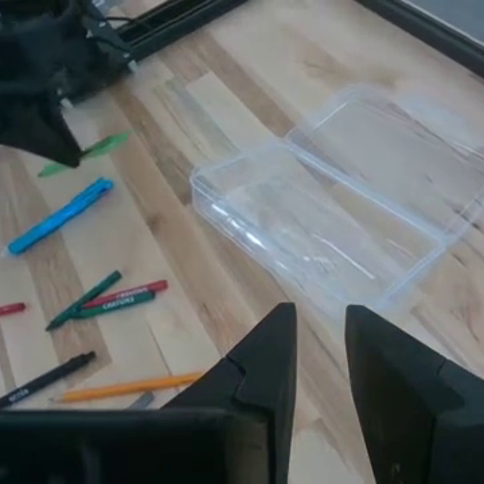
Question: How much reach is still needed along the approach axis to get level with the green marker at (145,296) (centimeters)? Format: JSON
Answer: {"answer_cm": 28.3}

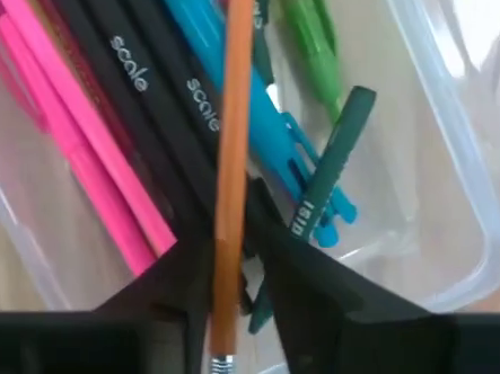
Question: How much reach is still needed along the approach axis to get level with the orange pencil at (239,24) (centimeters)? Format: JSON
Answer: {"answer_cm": 1.1}

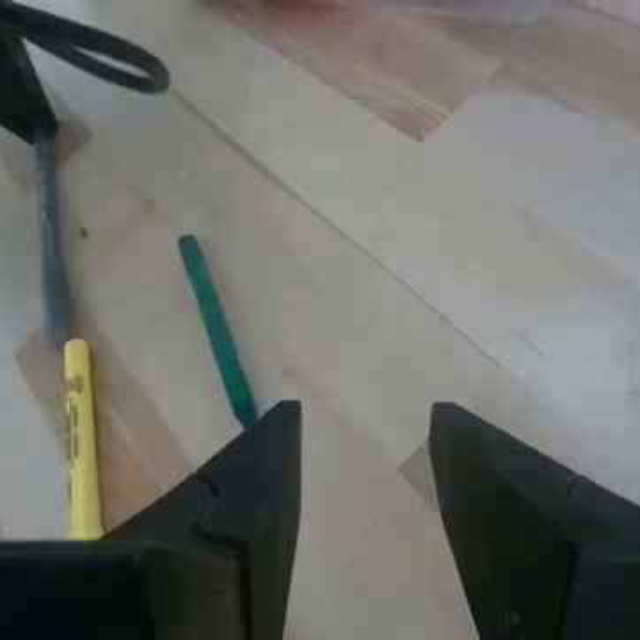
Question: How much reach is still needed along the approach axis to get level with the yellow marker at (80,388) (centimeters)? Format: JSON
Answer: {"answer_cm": 10.2}

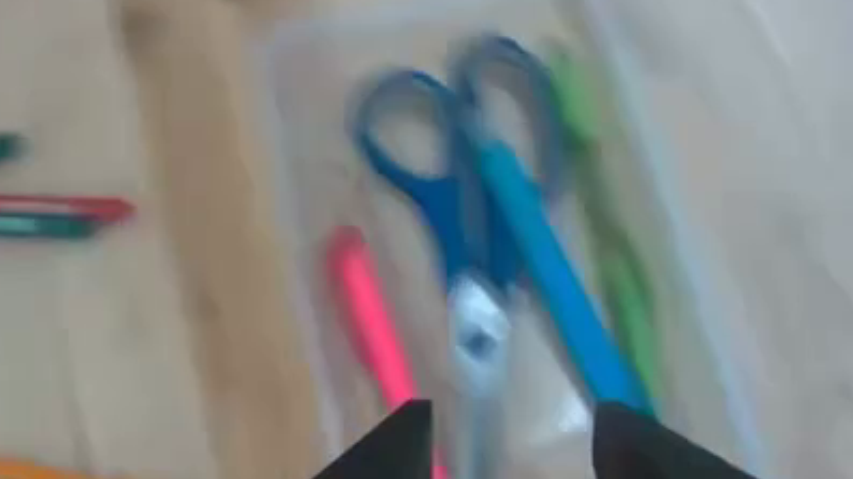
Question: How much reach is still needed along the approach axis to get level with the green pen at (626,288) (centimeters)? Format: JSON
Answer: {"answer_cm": 14.1}

